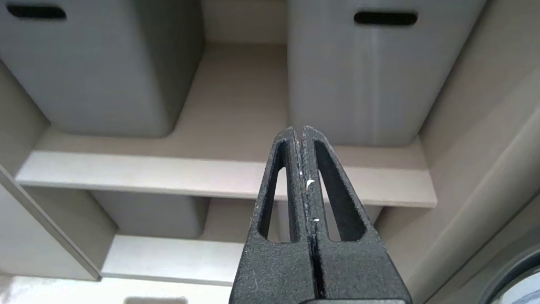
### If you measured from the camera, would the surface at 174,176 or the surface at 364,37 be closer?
The surface at 364,37.

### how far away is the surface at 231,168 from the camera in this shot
Around 23.2 inches.

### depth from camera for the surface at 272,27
Around 31.7 inches.

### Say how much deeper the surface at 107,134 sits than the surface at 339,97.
Around 4.1 inches.

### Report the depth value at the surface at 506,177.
Around 16.1 inches.

